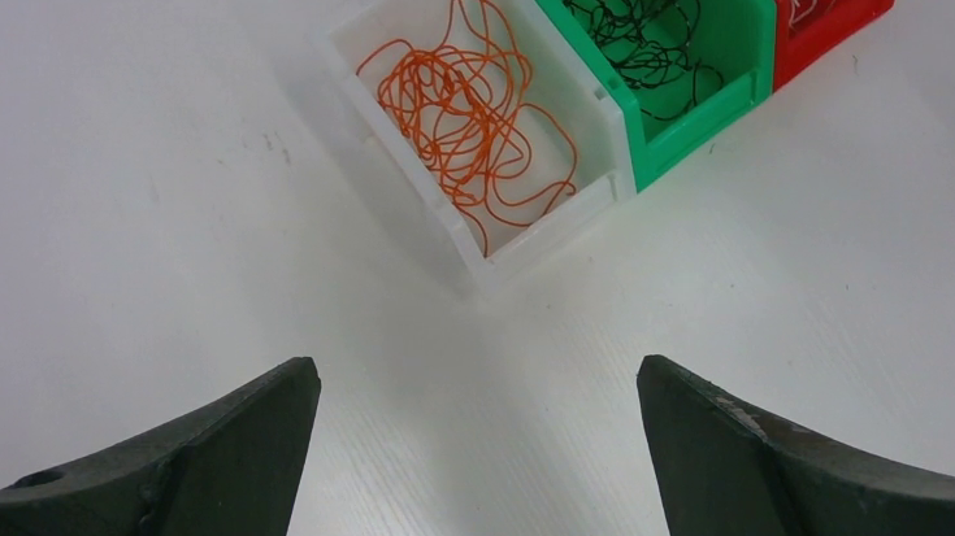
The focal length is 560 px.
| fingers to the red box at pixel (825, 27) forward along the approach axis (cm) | 29 |
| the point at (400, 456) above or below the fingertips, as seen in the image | below |
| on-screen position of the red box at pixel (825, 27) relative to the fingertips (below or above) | above |
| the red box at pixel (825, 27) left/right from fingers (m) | 0.23 right |
